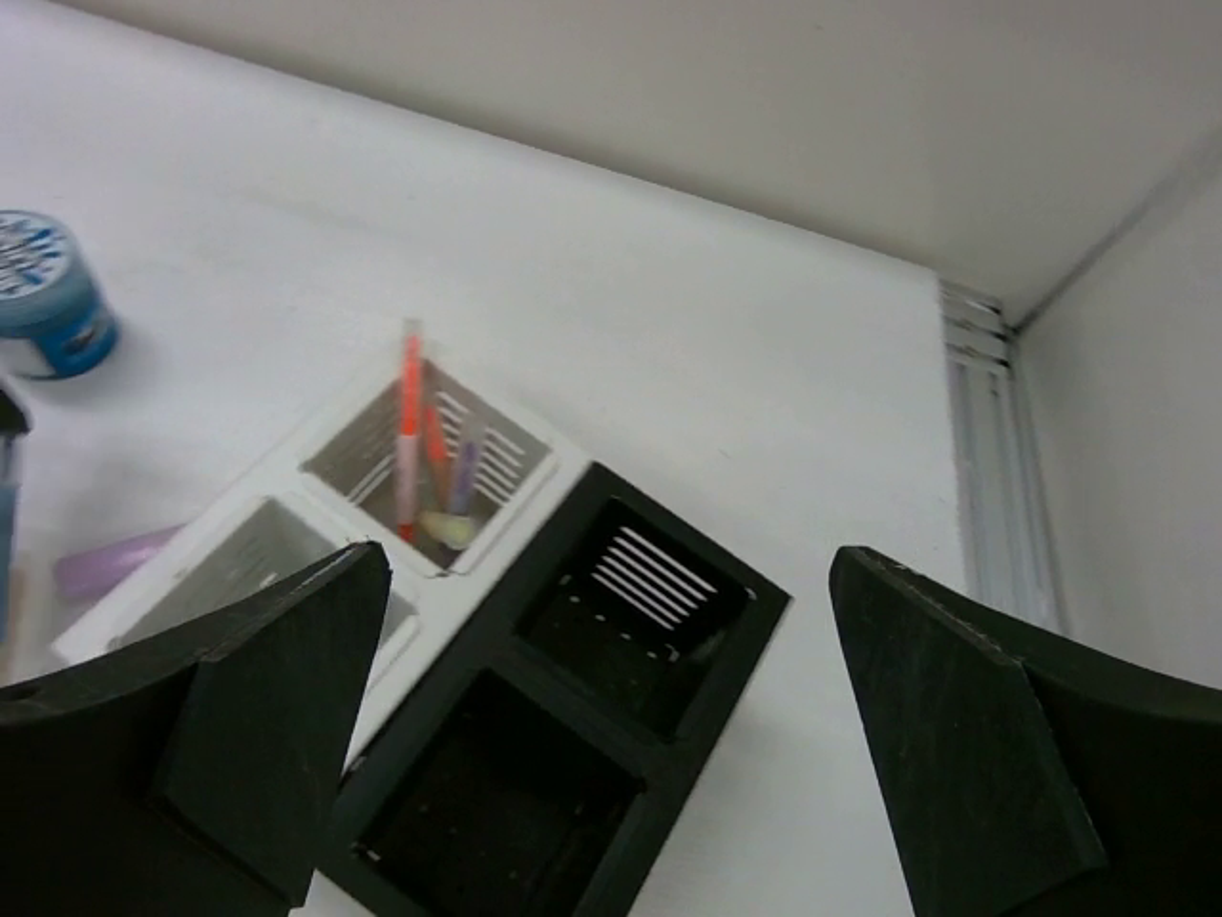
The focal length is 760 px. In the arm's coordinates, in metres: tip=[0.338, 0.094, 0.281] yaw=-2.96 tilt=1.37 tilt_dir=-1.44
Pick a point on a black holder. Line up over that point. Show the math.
Black holder: pixel (520, 791)
Going straight down, the gripper lands at: (489, 749)
Offset right in the picture ~ 0.017 m
Offset up in the picture ~ -0.018 m
Picture right, in the arm's axes = (cos(yaw), sin(yaw)) = (cos(-2.96), sin(-2.96)) = (-0.984, -0.181)
Picture up, in the arm's axes = (-sin(yaw), cos(yaw)) = (0.181, -0.984)
Move = offset right * picture right + offset up * picture up = 0.017 * (-0.984, -0.181) + (-0.018) * (0.181, -0.984) = (-0.020, 0.015) m
Target = tip + move = (0.338, 0.094) + (-0.020, 0.015) = (0.318, 0.109) m
Distance to move = sqrt((-0.020)**2 + 0.015**2) = 0.025 m
Lined up before the move (within 0.02 m)? 0.025 >= 0.02, so no
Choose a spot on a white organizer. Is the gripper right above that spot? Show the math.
White organizer: pixel (316, 497)
Going straight down, the gripper lands at: (489, 749)
Offset right in the picture ~ -0.084 m
Offset up in the picture ~ 0.078 m
Picture right, in the arm's axes = (cos(yaw), sin(yaw)) = (cos(-2.96), sin(-2.96)) = (-0.984, -0.181)
Picture up, in the arm's axes = (-sin(yaw), cos(yaw)) = (0.181, -0.984)
Move = offset right * picture right + offset up * picture up = -0.084 * (-0.984, -0.181) + 0.078 * (0.181, -0.984) = (0.097, -0.062) m
Target = tip + move = (0.338, 0.094) + (0.097, -0.062) = (0.435, 0.032) m
Distance to move = sqrt(0.097**2 + (-0.062)**2) = 0.115 m
Lined up (within 0.02 m)? 0.115 >= 0.02, so no
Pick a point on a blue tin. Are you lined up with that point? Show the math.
Blue tin: pixel (58, 323)
Going straight down, the gripper lands at: (489, 749)
Offset right in the picture ~ -0.249 m
Offset up in the picture ~ 0.202 m
Picture right, in the arm's axes = (cos(yaw), sin(yaw)) = (cos(-2.96), sin(-2.96)) = (-0.984, -0.181)
Picture up, in the arm's axes = (-sin(yaw), cos(yaw)) = (0.181, -0.984)
Move = offset right * picture right + offset up * picture up = -0.249 * (-0.984, -0.181) + 0.202 * (0.181, -0.984) = (0.282, -0.154) m
Target = tip + move = (0.338, 0.094) + (0.282, -0.154) = (0.620, -0.060) m
Distance to move = sqrt(0.282**2 + (-0.154)**2) = 0.321 m
Lined up (within 0.02 m)? 0.321 >= 0.02, so no
